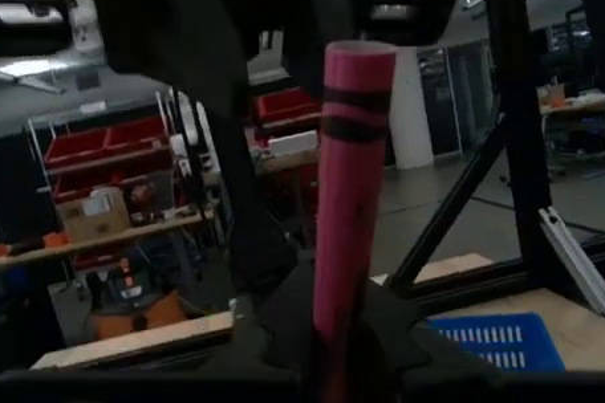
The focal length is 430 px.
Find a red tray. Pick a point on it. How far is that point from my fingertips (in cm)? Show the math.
Where the fingertips would meet: at (332, 287), depth ≈ 11.0 cm
Red tray: at (74, 149), depth ≈ 347.6 cm
Ahead = object depth − fingertip depth = 347.6 − 11.0 = 336.6 cm
Right of the fingertips ≈ -177.7 cm
Down from the fingertips ≈ -53.2 cm
Total distance = √(ahead² + right² + down²) = √(336.6² + (-177.7)² + (-53.2)²) = 384.3 cm
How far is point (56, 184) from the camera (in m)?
3.433
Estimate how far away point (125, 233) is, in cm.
248.4
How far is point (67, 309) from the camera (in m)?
3.165
